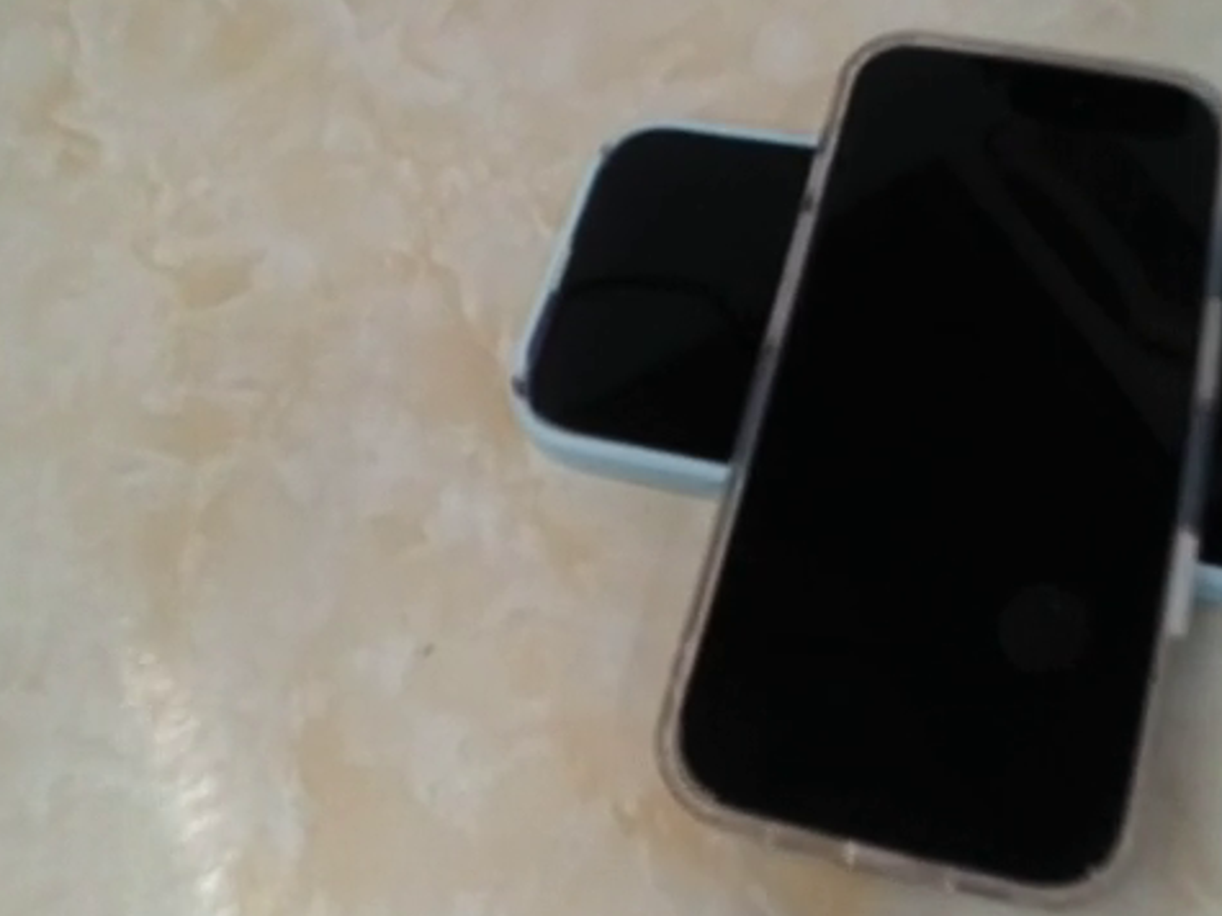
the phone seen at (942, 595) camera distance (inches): 7.9
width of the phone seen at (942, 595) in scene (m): 0.075
